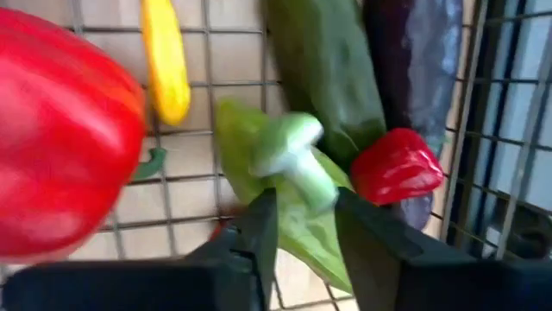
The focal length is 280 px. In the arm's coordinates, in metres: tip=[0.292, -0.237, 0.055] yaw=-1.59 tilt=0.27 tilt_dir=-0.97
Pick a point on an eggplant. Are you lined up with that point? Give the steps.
Eggplant: at (412, 26)
Spot straight below the gripper: (301, 203)
Offset right in the image ≈ 0.052 m
Offset up in the image ≈ 0.070 m
Image right, in the arm's axes = (cos(yaw), sin(yaw)) = (cos(-1.59), sin(-1.59)) = (-0.019, -1.000)
Image up, in the arm's axes = (-sin(yaw), cos(yaw)) = (1.000, -0.019)
Move = offset right · image right + offset up · image up = 0.052 · (-0.019, -1.000) + 0.070 · (1.000, -0.019) = (0.069, -0.053) m
New position = tip + move = (0.292, -0.237) + (0.069, -0.053) = (0.361, -0.290) m
Length of the move = √(0.069² + (-0.053)²) = 0.087 m
Lined up (within 0.02 m)? 0.087 ≥ 0.02, so no
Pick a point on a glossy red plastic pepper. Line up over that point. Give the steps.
Glossy red plastic pepper: at (73, 124)
Spot straight below the gripper: (301, 203)
Offset right in the image ≈ -0.072 m
Offset up in the image ≈ 0.033 m
Image right, in the arm's axes = (cos(yaw), sin(yaw)) = (cos(-1.59), sin(-1.59)) = (-0.019, -1.000)
Image up, in the arm's axes = (-sin(yaw), cos(yaw)) = (1.000, -0.019)
Move = offset right · image right + offset up · image up = -0.072 · (-0.019, -1.000) + 0.033 · (1.000, -0.019) = (0.034, 0.071) m
New position = tip + move = (0.292, -0.237) + (0.034, 0.071) = (0.326, -0.166) m
Length of the move = √(0.034² + 0.071²) = 0.079 m
Lined up already (within 0.02 m)? 0.079 ≥ 0.02, so no
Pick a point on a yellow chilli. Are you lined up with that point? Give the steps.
Yellow chilli: at (161, 35)
Spot straight below the gripper: (301, 203)
Offset right in the image ≈ -0.053 m
Offset up in the image ≈ 0.067 m
Image right, in the arm's axes = (cos(yaw), sin(yaw)) = (cos(-1.59), sin(-1.59)) = (-0.019, -1.000)
Image up, in the arm's axes = (-sin(yaw), cos(yaw)) = (1.000, -0.019)
Move = offset right · image right + offset up · image up = -0.053 · (-0.019, -1.000) + 0.067 · (1.000, -0.019) = (0.068, 0.052) m
New position = tip + move = (0.292, -0.237) + (0.068, 0.052) = (0.360, -0.185) m
Length of the move = √(0.068² + 0.052²) = 0.086 m
Lined up (within 0.02 m)? 0.086 ≥ 0.02, so no
